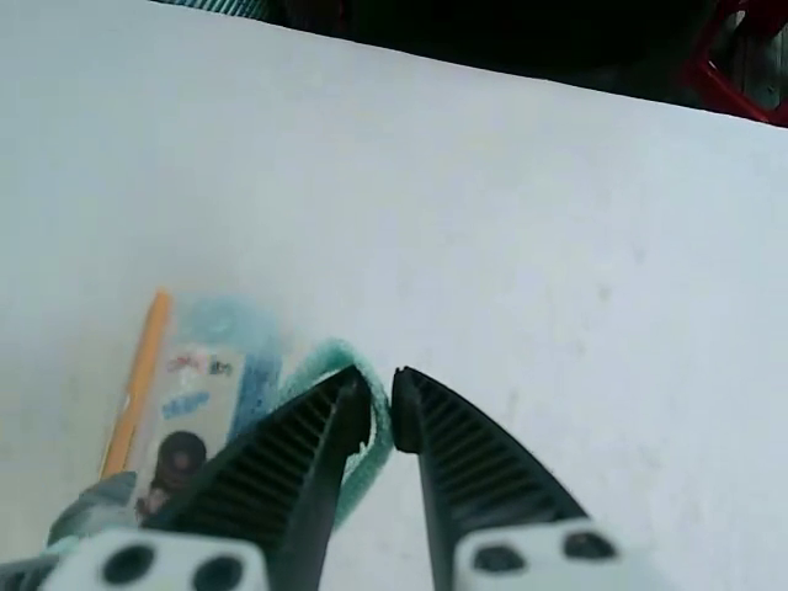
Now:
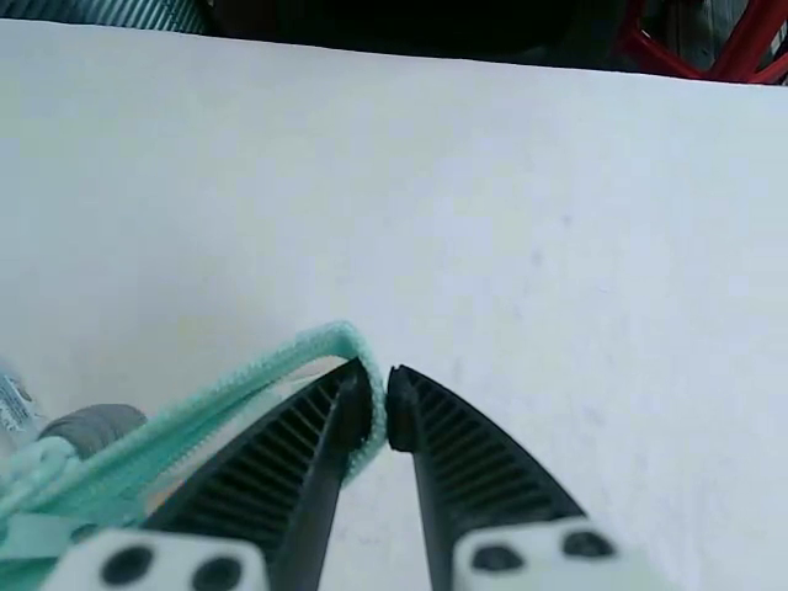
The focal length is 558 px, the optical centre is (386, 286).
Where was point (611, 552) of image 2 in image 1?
on the gripper
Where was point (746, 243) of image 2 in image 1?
out of view
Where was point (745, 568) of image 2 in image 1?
out of view
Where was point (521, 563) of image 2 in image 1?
on the gripper
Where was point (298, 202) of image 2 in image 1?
[377, 242]
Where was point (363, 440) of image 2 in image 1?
on the gripper
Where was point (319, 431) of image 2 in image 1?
on the gripper
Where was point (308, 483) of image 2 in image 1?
on the gripper
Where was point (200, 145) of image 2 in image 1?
[290, 177]
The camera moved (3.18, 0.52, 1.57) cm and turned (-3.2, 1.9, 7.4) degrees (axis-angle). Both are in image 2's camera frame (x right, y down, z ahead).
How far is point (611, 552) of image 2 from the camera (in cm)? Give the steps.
Same point in image 1: it moves with the camera, so can't triangulate
Depth: about 7.3 cm
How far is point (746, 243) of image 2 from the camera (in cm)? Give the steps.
Same point in image 1: out of view, so can't triangulate
Depth: about 32.6 cm
